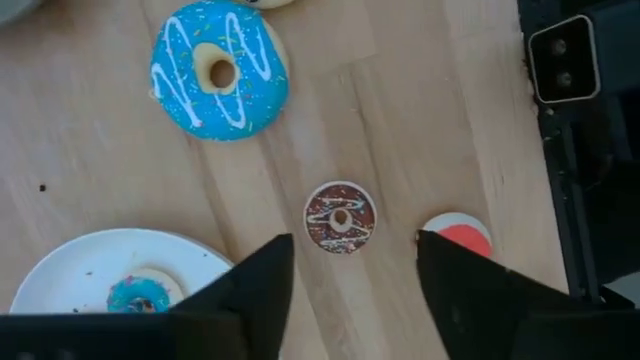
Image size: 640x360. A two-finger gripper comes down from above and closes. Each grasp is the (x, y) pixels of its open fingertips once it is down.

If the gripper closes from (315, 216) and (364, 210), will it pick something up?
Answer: No

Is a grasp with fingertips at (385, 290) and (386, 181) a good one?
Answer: No

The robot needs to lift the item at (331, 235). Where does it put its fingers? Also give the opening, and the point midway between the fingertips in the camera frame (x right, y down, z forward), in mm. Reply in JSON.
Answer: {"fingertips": [[290, 217], [389, 209]], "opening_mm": 69, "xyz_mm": [12, 21, 224]}

